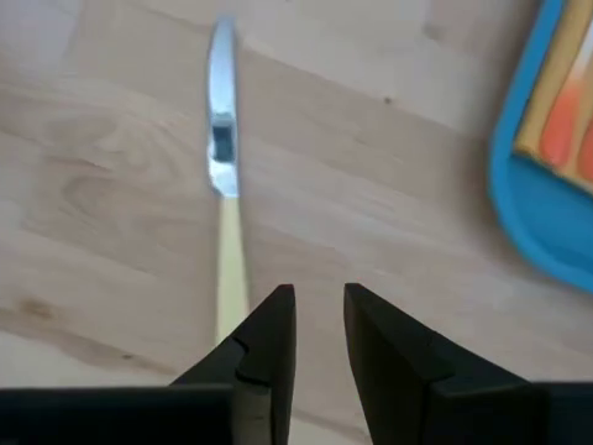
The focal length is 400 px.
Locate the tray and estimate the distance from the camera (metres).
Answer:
[554,241], 0.254 metres

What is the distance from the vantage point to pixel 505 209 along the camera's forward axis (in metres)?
0.228

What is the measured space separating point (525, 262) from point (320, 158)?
0.145 metres

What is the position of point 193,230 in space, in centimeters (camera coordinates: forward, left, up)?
(23.7, 6.2, -0.5)

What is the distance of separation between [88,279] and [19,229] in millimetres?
51

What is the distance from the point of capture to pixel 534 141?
23.9cm

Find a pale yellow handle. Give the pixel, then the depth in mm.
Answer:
[232,252], 230 mm

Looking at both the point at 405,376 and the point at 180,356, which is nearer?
the point at 405,376

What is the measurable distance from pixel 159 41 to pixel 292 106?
9.0 centimetres

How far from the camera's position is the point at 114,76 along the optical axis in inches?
9.32

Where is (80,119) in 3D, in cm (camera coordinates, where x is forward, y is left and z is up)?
(23.4, 12.9, 6.2)

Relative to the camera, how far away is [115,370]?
0.228 m

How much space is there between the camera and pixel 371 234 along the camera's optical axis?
9.67 inches

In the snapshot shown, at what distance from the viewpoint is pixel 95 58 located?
23.6 cm

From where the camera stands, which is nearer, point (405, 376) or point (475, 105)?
point (405, 376)

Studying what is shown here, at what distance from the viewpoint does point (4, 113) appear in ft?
0.752

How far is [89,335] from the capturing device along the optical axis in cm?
22.8

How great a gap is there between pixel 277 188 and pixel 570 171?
17.9 cm
